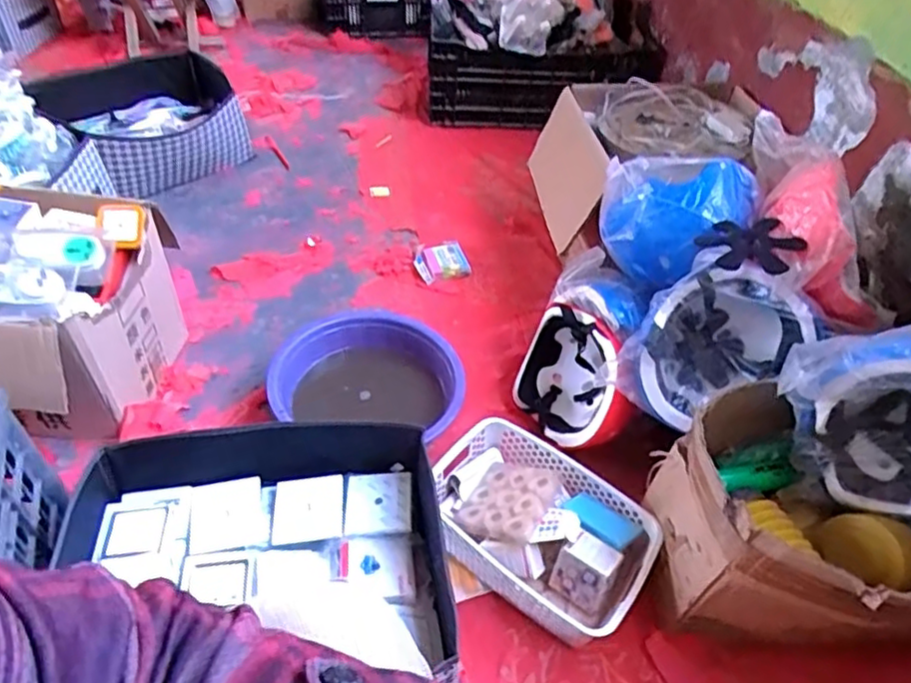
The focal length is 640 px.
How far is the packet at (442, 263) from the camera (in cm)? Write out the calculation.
Opposite edges: (415, 269), (466, 256)
Physical size ~ 11.1 cm
Size in pixels = sqrt((466 - 415)**2 + (269 - 256)**2) = 53 px
Depth = focal length * physical size / size in pixels = 640 * 11.1 / 53 = 134.0 cm
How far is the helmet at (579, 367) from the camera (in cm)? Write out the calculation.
Opposite edges: (571, 305), (571, 449)
Physical size ~ 22.8 cm
Size in pixels = 449 - 305 = 144 px
Depth = focal length * physical size / size in pixels = 640 * 22.8 / 144 = 101.3 cm
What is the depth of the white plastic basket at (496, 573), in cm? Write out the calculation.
Opposite edges: (439, 459), (636, 599)
Physical size ~ 32.8 cm
Size in pixels = sqrt((636 - 439)**2 + (599 - 459)**2) = 242 px
Depth = focal length * physical size / size in pixels = 640 * 32.8 / 242 = 86.7 cm
